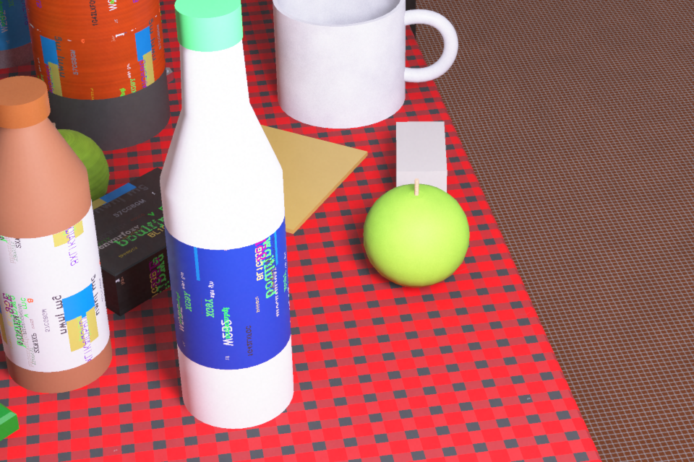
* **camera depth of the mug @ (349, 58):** 1.019 meters
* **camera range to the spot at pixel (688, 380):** 2.136 meters
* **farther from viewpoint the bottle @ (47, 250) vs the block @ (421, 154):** The block
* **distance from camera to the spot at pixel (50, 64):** 1.002 meters
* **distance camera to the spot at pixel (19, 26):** 1.119 meters
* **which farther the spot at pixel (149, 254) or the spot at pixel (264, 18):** The spot at pixel (264, 18)
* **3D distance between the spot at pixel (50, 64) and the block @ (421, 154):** 0.253 meters
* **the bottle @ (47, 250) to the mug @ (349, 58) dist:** 0.317 meters
